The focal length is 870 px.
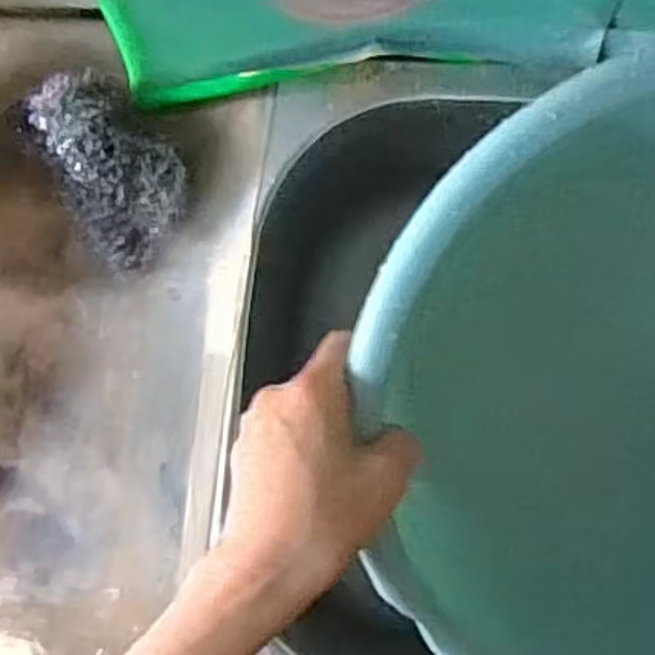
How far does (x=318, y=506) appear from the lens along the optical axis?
0.339 metres

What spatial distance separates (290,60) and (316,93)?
0.091ft

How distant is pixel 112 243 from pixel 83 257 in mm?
25

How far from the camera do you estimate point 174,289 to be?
0.519 metres

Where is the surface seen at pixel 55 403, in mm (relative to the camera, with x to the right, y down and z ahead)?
(-165, 46, 519)

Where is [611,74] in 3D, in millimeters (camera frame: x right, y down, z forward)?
(118, -106, 371)

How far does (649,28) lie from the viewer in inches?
20.46

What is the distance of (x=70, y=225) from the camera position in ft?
1.723

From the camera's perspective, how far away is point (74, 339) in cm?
52.4

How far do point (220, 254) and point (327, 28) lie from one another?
0.483ft

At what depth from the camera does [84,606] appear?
1.639 feet

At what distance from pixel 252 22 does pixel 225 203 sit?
0.105 meters

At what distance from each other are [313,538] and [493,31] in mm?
333

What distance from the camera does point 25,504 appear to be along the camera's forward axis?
20.05 inches

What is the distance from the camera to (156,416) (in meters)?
0.510

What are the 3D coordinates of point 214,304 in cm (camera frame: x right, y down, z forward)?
(-6.9, -1.3, 52.1)

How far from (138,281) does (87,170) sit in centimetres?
7.1

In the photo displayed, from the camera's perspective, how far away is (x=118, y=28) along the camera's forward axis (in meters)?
0.493
